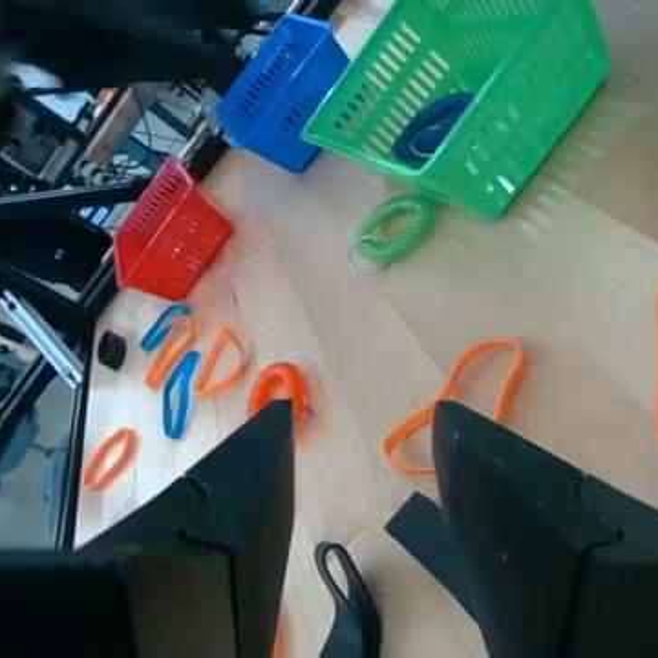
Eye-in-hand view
Operator: Dragging the green basket located at (514, 52) to the left in the image: toward the centre or away from the centre?
Robot: toward the centre
Operator: Is there more horizontal room between the green basket located at (514, 52) and the right edge of the photo than between it and the left edge?
Robot: no
